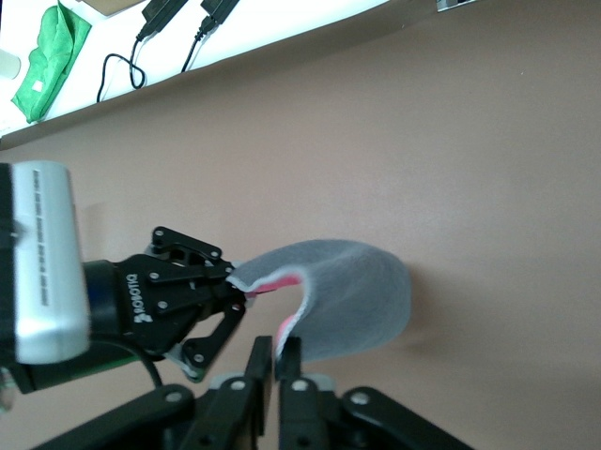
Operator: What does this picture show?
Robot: Robot grippers are holding a piece of grey and pink fabric above a plain brownish surface, with a green cloth and black cables at the top left.
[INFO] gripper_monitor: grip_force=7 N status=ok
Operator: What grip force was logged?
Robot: The logged grip force was 7 N.
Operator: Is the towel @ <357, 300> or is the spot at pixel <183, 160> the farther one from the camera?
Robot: Of the towel @ <357, 300> and the spot at pixel <183, 160>, the one with the larger depth is the spot at pixel <183, 160>.
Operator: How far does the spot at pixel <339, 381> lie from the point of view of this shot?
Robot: Looking through the camera, the spot at pixel <339, 381> is about 52.3 cm away.
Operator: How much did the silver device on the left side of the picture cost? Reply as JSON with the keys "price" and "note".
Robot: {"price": null, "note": "The photo doesn't show what the device cost, so I can't tell."}
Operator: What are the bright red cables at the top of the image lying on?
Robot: The cables are black, not red, and they are lying on a white surface.
